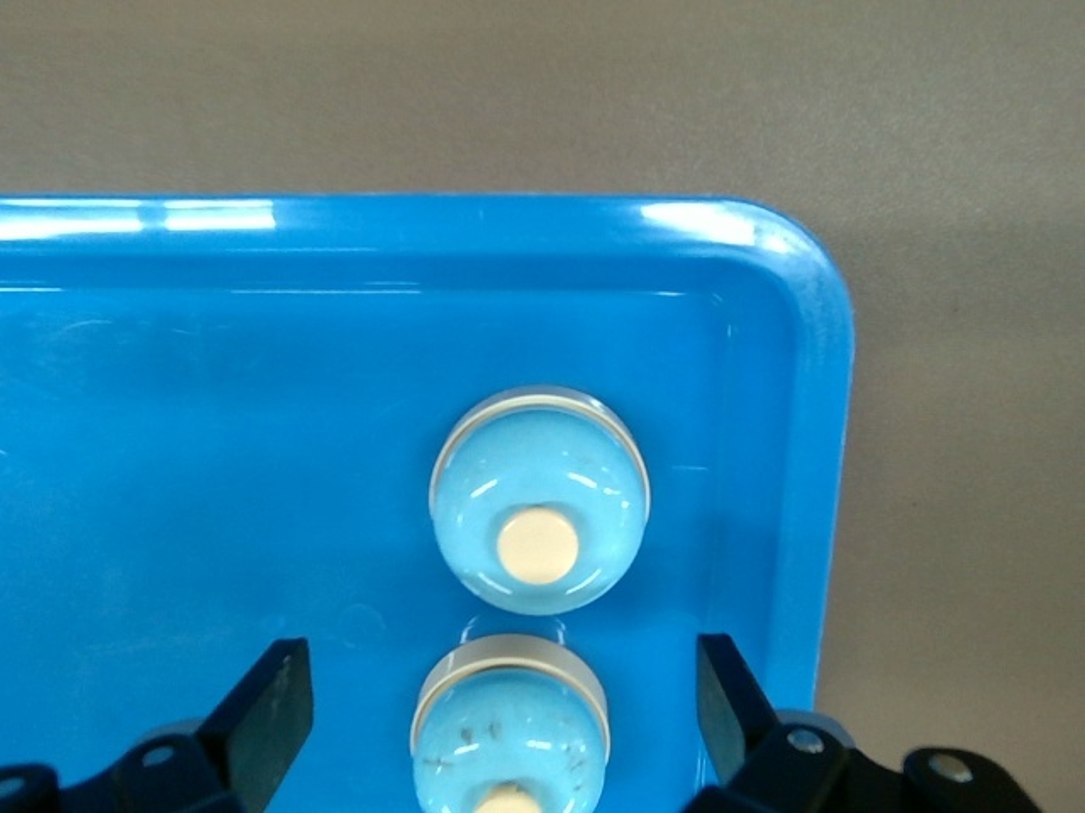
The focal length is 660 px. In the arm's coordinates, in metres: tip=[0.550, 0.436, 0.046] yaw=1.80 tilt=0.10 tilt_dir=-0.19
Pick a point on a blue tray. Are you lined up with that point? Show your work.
Blue tray: at (239, 380)
Going straight down, the gripper lands at: (508, 620)
Error right in the image ≈ -0.081 m
Error up in the image ≈ 0.062 m
Image right, in the arm's axes = (cos(yaw), sin(yaw)) = (cos(1.80), sin(1.80)) = (-0.227, 0.974)
Image up, in the arm's axes = (-sin(yaw), cos(yaw)) = (-0.974, -0.227)
Move = error right × image right + error up × image up = -0.081 × (-0.227, 0.974) + 0.062 × (-0.974, -0.227) = (-0.042, -0.093) m
Target = tip + move = (0.550, 0.436) + (-0.042, -0.093) = (0.508, 0.343) m
Length of the move = √((-0.042)² + (-0.093)²) = 0.102 m
Lined up (within 0.02 m)? 0.102 ≥ 0.02, so no
